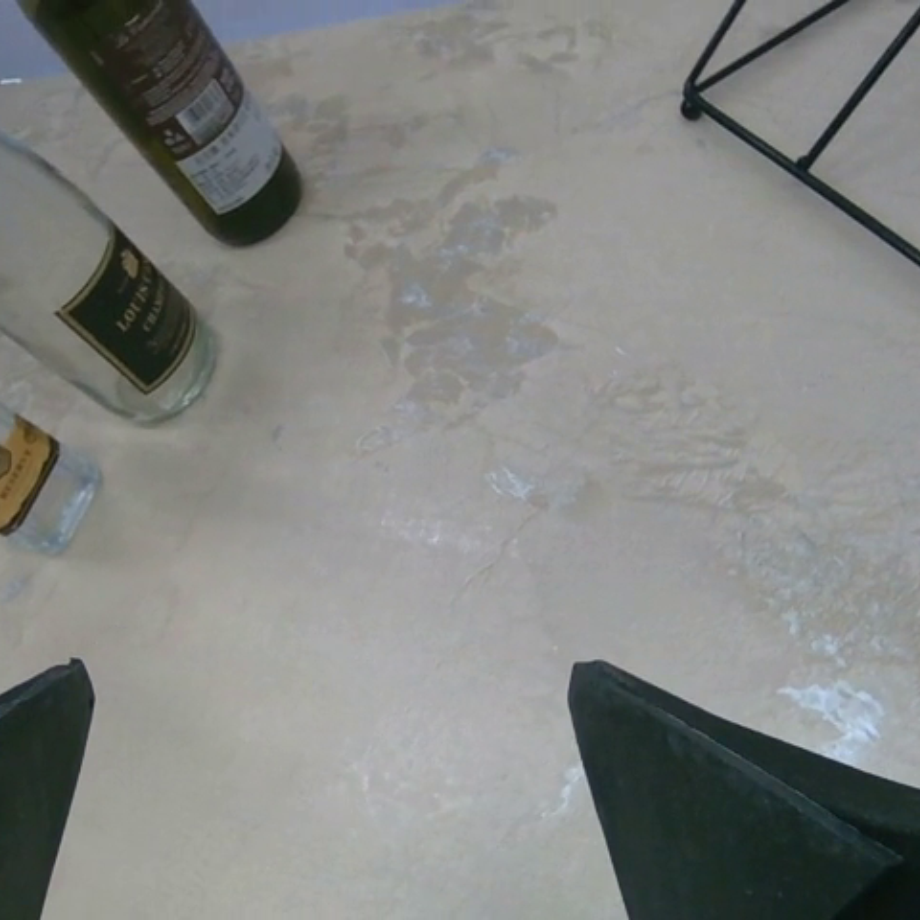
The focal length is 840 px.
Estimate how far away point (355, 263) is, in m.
0.497
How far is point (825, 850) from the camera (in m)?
0.070
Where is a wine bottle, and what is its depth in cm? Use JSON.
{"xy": [138, 46], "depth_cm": 41.5}
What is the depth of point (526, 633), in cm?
36.2
